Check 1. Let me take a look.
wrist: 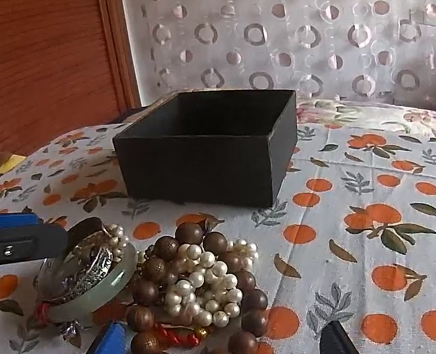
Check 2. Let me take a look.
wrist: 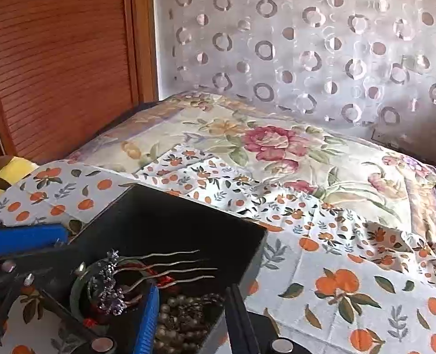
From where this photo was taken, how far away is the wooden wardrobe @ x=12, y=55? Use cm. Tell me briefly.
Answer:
63.8 cm or so.
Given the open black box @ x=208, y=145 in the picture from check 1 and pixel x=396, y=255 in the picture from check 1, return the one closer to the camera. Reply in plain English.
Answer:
Pixel x=396, y=255 in the picture from check 1, by the look of it.
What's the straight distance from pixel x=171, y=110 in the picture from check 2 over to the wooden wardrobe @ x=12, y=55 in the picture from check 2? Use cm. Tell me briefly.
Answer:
About 71.9 cm, straight-line.
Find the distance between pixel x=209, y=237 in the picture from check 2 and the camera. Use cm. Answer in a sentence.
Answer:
It's 21.8 cm away.
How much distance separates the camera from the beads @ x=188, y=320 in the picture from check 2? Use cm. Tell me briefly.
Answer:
17.0 cm or so.
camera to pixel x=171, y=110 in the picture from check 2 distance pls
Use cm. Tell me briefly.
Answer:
Close to 121.2 cm.
